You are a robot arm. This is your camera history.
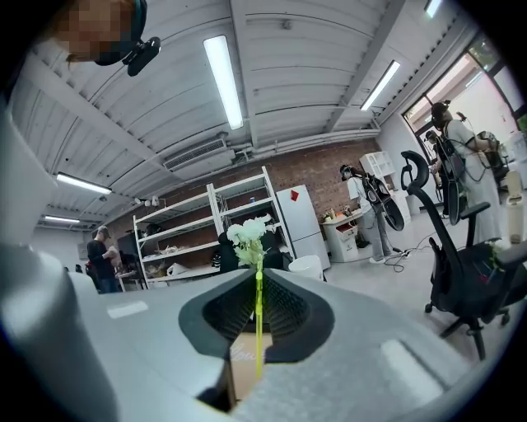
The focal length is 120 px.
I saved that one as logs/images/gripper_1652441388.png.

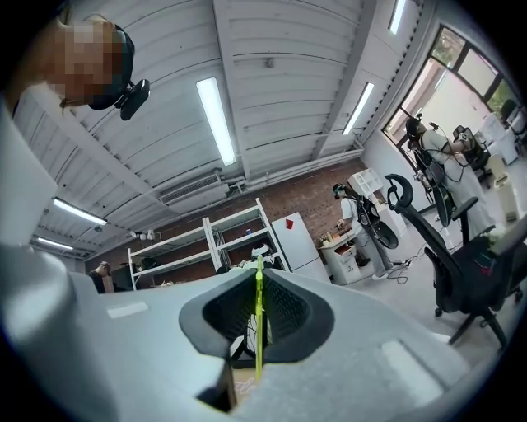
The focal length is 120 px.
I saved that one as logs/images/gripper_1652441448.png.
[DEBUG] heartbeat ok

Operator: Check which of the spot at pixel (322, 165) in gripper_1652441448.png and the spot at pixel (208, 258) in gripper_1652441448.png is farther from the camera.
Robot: The spot at pixel (322, 165) in gripper_1652441448.png sits farther back.
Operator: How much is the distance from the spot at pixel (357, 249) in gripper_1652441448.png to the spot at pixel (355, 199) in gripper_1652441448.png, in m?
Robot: Somewhere around 1.38 m.
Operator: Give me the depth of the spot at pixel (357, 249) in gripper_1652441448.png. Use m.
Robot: The camera is 2.17 m from the spot at pixel (357, 249) in gripper_1652441448.png.
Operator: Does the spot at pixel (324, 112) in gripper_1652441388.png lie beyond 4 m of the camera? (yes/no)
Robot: No
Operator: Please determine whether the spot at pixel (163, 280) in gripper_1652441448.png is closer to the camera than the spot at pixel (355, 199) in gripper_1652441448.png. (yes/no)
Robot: No
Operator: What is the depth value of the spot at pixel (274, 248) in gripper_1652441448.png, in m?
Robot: Its depth is about 2.12 m.
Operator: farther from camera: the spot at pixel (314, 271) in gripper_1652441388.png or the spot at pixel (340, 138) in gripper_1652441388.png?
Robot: The spot at pixel (340, 138) in gripper_1652441388.png is further away.
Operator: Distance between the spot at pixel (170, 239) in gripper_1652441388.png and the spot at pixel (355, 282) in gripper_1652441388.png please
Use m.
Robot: About 3.61 m, straight-line.
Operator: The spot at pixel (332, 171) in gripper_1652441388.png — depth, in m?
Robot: Roughly 2.63 m.
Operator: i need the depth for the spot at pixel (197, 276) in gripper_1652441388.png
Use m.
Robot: Looks like 1.99 m.
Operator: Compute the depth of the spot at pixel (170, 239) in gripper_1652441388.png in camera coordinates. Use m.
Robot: Roughly 2.51 m.
